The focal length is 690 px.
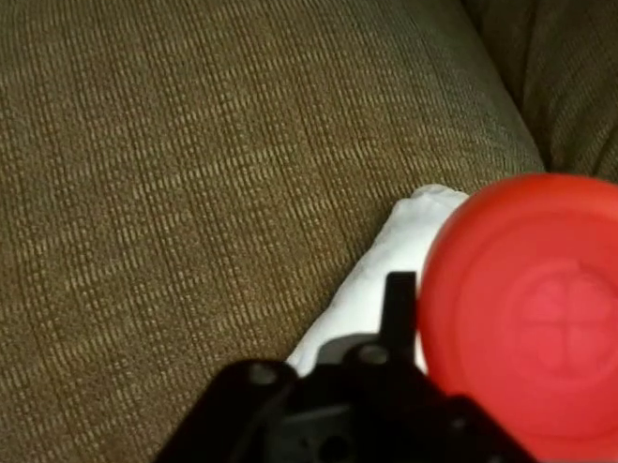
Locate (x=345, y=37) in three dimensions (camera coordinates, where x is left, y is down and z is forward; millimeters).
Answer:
(-25, -128, 458)

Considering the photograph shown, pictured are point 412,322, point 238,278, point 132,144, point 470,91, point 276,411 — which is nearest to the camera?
point 276,411

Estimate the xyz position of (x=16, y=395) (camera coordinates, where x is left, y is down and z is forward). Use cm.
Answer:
(15.2, 8.7, 39.6)

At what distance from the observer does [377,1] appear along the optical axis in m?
0.484

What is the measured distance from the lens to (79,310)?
1.319 feet

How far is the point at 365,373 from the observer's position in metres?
0.116

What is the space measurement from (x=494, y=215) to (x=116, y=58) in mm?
369

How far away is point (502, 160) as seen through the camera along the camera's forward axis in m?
0.445

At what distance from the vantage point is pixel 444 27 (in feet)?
1.643

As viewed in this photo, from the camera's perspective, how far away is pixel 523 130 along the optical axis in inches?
19.60

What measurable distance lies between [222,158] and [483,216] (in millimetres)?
298

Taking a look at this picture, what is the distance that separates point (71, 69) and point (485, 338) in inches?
15.18

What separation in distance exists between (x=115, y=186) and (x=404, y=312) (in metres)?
0.315

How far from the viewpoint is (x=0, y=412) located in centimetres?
39.5

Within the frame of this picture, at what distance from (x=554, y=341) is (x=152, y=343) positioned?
11.45 inches

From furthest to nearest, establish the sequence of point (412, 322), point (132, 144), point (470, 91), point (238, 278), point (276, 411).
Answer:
1. point (470, 91)
2. point (132, 144)
3. point (238, 278)
4. point (412, 322)
5. point (276, 411)

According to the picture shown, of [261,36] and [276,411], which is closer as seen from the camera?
[276,411]

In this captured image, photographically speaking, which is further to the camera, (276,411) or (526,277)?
(526,277)

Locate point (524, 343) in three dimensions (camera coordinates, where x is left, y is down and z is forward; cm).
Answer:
(-4.5, 2.4, 13.9)

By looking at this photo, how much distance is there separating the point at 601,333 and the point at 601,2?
1.457 feet

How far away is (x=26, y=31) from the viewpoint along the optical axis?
483 millimetres

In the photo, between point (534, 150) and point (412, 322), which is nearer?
point (412, 322)

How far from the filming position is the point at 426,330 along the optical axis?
142mm
